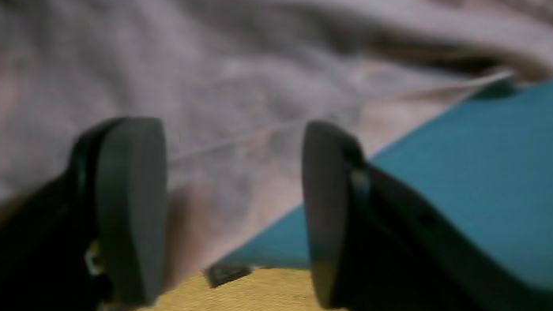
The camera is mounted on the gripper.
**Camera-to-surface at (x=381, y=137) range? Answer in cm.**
Looks like 15.7 cm.

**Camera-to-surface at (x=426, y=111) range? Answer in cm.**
Looks like 16.0 cm.

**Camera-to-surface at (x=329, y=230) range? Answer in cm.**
Looks like 9.4 cm.

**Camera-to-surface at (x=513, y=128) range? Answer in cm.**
Looks like 17.2 cm.

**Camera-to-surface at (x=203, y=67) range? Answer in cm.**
Looks like 14.9 cm.

